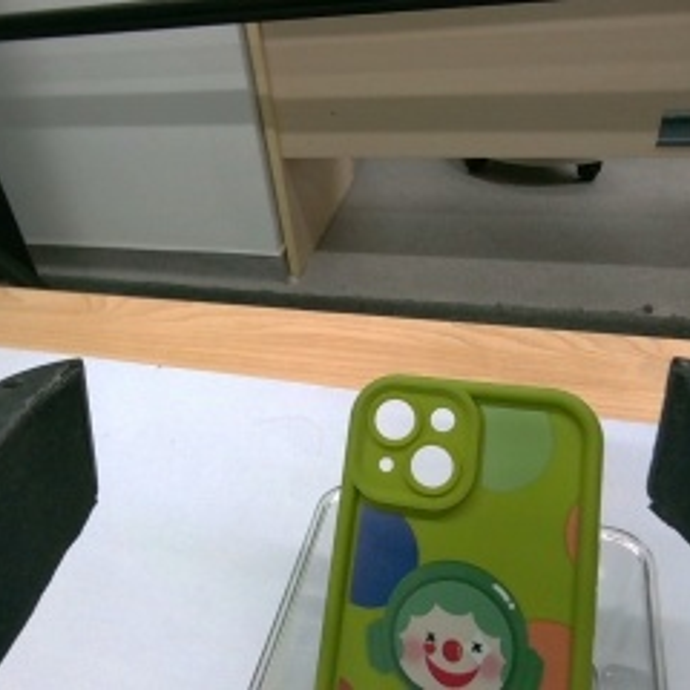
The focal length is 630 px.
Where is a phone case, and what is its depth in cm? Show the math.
Pixel: (464, 553)
Endpoints: (336, 531), (597, 544)
Size in the image = √((597 − 336)² + (544 − 531)²) = 261 px
Actual size ≈ 7.5 cm
Distance from the camera = focal length × actual size / size in the image = 630 × 7.5 / 261 = 18.1 cm
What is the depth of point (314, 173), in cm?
168.1
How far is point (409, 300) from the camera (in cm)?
150.1
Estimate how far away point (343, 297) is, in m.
1.54
